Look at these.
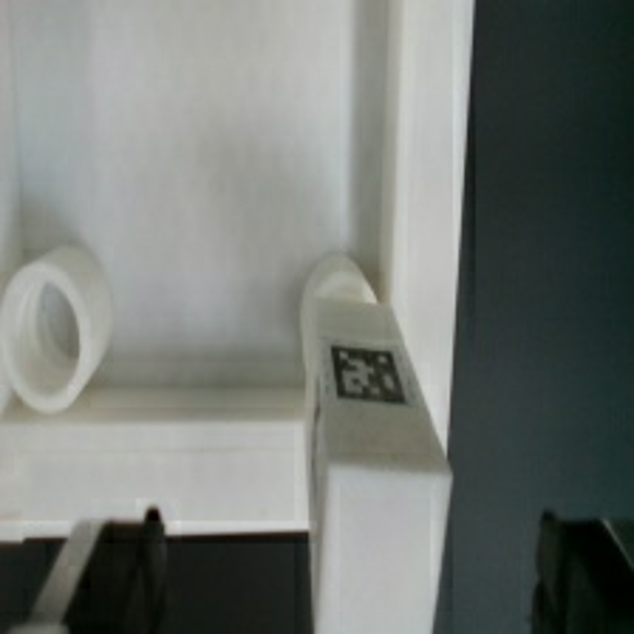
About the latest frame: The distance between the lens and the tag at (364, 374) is one hundred thirty-two millimetres.
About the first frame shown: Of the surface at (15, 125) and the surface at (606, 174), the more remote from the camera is the surface at (606, 174).
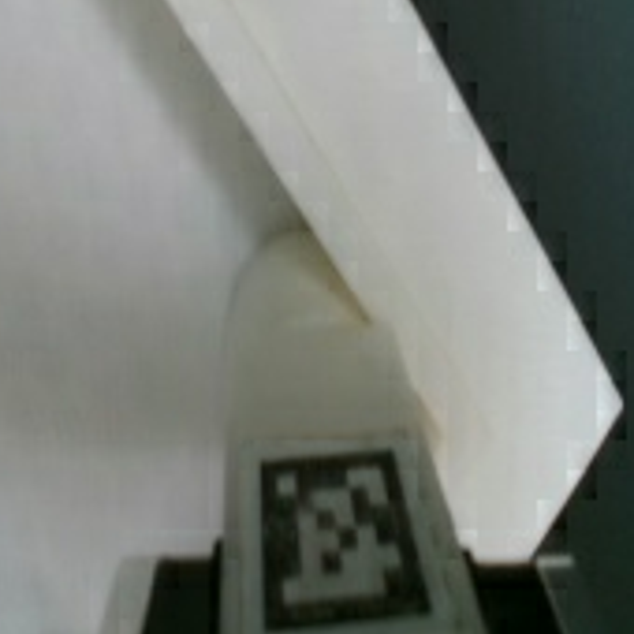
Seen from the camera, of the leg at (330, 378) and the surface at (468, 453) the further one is the surface at (468, 453).
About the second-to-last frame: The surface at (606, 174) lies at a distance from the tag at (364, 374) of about one hundred fifty-two millimetres.
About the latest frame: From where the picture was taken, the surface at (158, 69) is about one hundred seventeen millimetres away.
